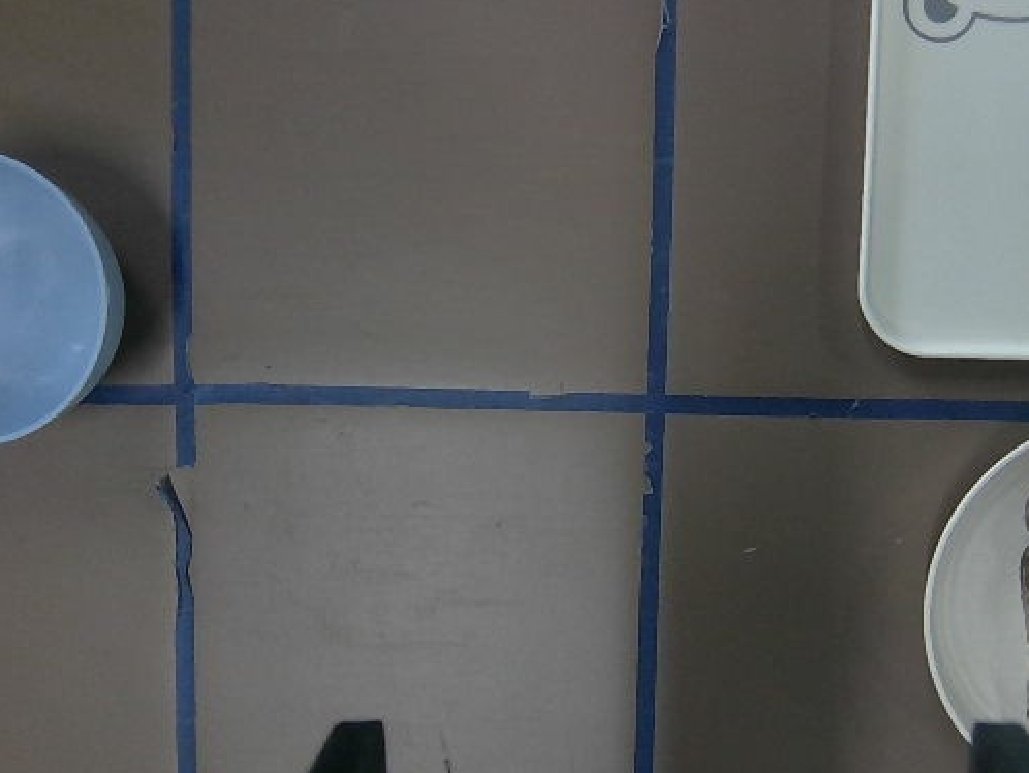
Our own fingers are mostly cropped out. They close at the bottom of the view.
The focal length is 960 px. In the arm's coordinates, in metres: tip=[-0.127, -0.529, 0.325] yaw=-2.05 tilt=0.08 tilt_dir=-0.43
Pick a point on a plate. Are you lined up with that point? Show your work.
Plate: pixel (963, 619)
Spot straight below the gripper: (629, 496)
Gap right in the picture: about 0.167 m
Gap up in the picture: about -0.064 m
Picture right, in the arm's axes = (cos(yaw), sin(yaw)) = (cos(-2.05), sin(-2.05)) = (-0.461, -0.887)
Picture up, in the arm's axes = (-sin(yaw), cos(yaw)) = (0.887, -0.461)
Move = gap right * picture right + gap up * picture up = 0.167 * (-0.461, -0.887) + (-0.064) * (0.887, -0.461) = (-0.134, -0.119) m
Goal = tip + move = (-0.127, -0.529) + (-0.134, -0.119) = (-0.261, -0.648) m
Length of the move = sqrt((-0.134)^2 + (-0.119)^2) = 0.179 m
Lined up (within 0.02 m)? 0.179 >= 0.02, so no
